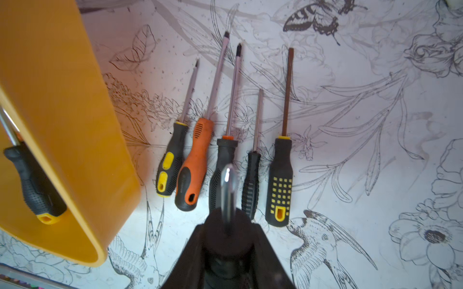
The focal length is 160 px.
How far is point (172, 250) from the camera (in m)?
0.22
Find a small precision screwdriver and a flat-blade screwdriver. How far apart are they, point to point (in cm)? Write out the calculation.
Small precision screwdriver: pixel (171, 163), depth ≈ 18.6 cm
Flat-blade screwdriver: pixel (249, 196), depth ≈ 18.6 cm
Gap across the image ≈ 9.6 cm
Depth gap = 18.6 - 18.6 = 0.0 cm
Straight-line distance = sqrt(gap across the image^2 + depth gap^2) = sqrt(9.6^2 + 0.0^2) = 9.6 cm
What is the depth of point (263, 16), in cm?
19.1
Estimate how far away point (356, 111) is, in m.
0.19
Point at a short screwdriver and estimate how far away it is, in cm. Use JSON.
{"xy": [227, 143], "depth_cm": 18.0}
